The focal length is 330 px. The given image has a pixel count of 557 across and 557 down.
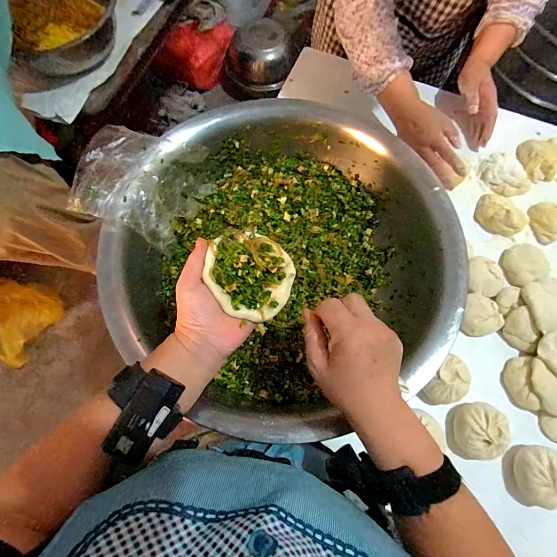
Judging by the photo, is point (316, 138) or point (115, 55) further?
point (115, 55)

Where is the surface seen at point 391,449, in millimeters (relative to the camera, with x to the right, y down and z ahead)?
(94, 142, 270)

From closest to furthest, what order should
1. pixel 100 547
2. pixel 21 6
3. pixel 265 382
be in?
pixel 100 547 < pixel 265 382 < pixel 21 6

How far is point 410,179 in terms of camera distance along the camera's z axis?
1.593 ft

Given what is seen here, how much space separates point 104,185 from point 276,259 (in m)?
0.237

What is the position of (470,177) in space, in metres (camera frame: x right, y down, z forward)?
(0.378, -0.198, 0.647)

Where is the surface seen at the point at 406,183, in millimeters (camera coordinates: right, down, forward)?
(195, -143, 499)

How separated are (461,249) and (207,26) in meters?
1.689

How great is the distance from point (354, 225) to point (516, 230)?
0.980 feet

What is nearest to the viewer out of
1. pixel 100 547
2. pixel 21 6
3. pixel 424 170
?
pixel 100 547

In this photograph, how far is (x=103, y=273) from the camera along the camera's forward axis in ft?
1.367

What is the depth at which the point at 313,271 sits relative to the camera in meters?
0.479

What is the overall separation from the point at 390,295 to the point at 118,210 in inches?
16.30

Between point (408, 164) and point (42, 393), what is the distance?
1.438 meters

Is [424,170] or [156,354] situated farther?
[424,170]

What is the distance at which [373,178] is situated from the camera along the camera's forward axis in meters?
0.533

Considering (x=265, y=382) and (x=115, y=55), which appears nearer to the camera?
(x=265, y=382)

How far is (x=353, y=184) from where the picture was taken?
558mm

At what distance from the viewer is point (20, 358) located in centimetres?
115.6

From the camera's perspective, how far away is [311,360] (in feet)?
1.001

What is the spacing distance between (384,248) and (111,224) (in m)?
0.414

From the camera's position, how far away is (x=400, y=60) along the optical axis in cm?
55.0

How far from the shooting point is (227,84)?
1.658 meters
